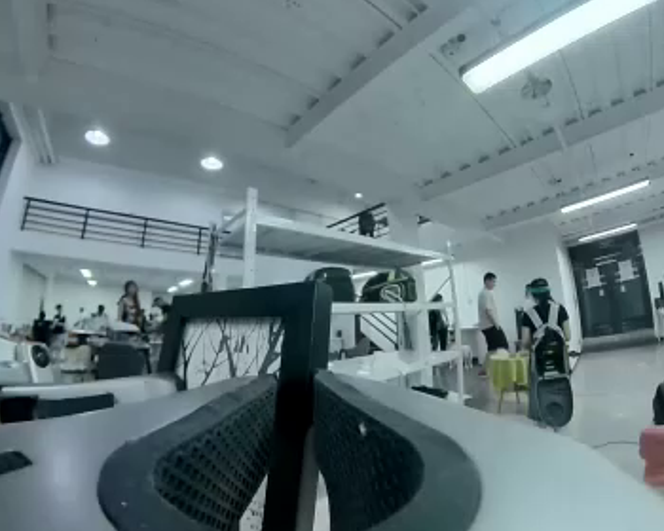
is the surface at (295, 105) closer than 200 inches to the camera Yes
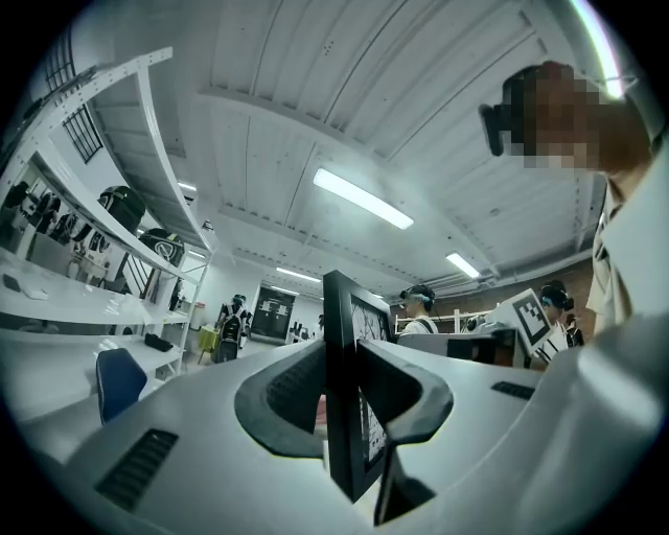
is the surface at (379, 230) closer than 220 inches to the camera Yes
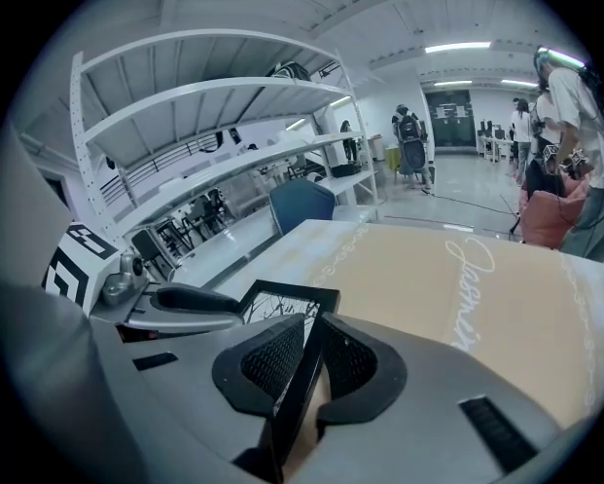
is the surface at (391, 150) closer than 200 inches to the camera Yes
